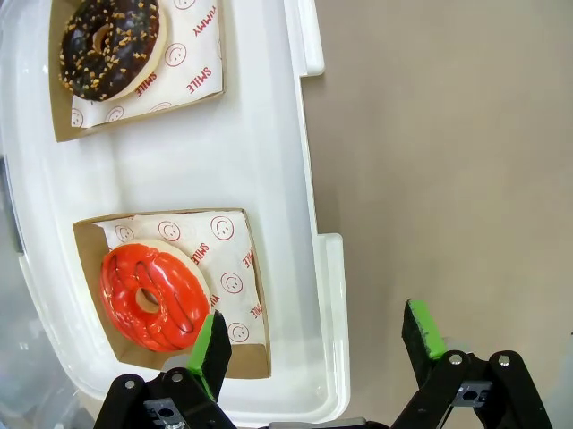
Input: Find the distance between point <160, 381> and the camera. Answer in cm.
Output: The depth is 10.1 centimeters.
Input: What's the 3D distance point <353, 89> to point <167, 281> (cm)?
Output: I get 17.9 centimeters.
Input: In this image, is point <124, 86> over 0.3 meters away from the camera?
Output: No.
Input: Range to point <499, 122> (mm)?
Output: Its depth is about 191 millimeters.
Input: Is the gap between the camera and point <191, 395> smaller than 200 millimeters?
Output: Yes.
